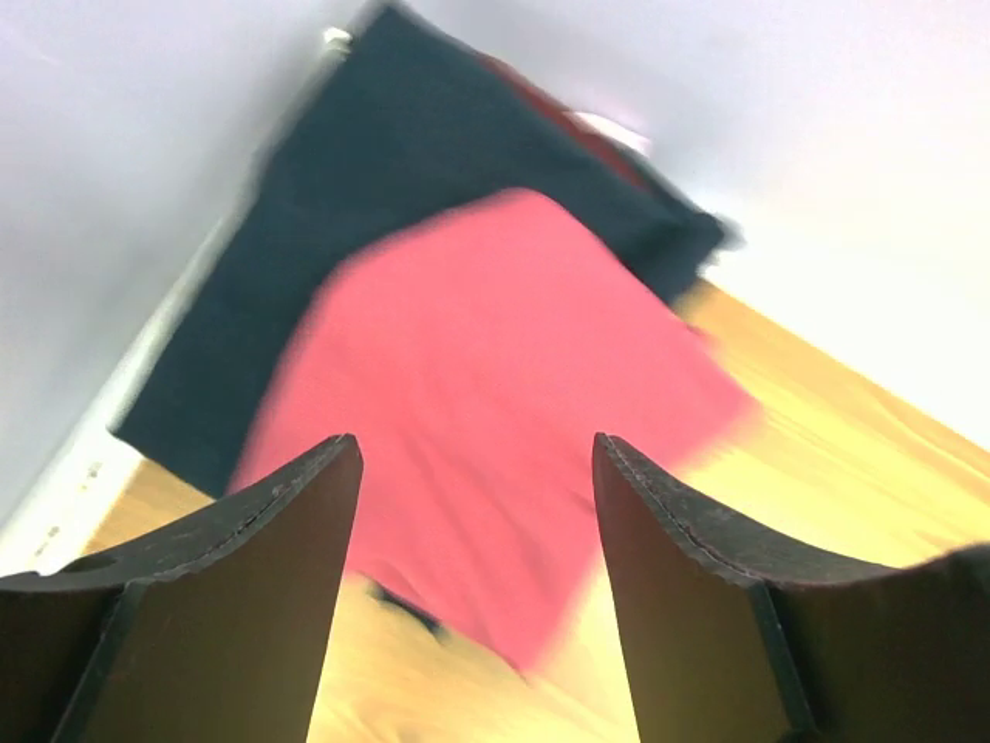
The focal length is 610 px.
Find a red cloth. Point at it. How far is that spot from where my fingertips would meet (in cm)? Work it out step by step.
Where the fingertips would meet: pixel (475, 446), depth ≈ 14.9 cm
Red cloth: pixel (486, 339), depth ≈ 28.2 cm
Ahead = object depth - fingertip depth = 28.2 - 14.9 = 13.3 cm
Right of the fingertips ≈ 0.0 cm
Down from the fingertips ≈ -3.5 cm
Total distance = √(ahead² + right² + down²) = √(13.3² + 0.0² + (-3.5)²) = 13.8 cm
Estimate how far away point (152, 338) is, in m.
0.33
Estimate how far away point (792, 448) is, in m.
0.37
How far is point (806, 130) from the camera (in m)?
0.25
